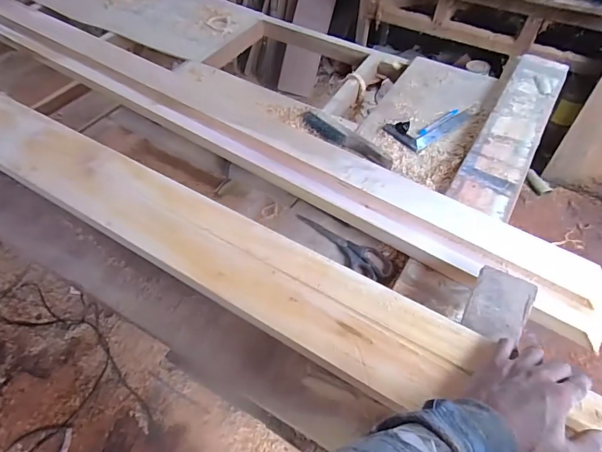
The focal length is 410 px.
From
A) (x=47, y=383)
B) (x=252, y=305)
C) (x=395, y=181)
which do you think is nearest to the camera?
(x=252, y=305)

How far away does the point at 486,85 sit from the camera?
1.070 metres

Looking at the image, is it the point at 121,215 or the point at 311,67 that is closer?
the point at 121,215

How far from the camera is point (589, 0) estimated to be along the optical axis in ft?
4.985

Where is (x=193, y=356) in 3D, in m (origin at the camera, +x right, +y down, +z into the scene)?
(-0.150, 0.182, 0.571)

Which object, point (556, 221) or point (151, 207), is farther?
point (556, 221)

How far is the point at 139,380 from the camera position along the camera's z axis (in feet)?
4.459

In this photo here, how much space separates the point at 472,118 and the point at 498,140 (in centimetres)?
13.2

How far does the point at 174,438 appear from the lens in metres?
1.261

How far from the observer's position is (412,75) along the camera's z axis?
1.090 metres

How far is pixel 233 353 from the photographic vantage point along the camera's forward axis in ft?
1.864

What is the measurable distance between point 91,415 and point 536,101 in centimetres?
154.7

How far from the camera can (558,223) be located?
1.790 m

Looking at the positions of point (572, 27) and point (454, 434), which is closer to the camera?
point (454, 434)

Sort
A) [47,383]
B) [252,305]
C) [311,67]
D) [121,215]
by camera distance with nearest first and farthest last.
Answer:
[252,305] → [121,215] → [47,383] → [311,67]

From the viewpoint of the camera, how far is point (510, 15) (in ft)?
5.946

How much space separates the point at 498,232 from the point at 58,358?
1435 millimetres

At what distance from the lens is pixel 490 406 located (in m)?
0.391

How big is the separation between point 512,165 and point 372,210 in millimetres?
348

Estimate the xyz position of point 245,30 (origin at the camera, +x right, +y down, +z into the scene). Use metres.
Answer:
(-0.171, -0.606, 1.266)

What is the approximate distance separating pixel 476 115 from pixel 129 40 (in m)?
1.006

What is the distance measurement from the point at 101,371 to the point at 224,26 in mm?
1194

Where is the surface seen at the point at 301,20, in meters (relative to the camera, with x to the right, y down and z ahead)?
(0.005, -1.146, 2.273)
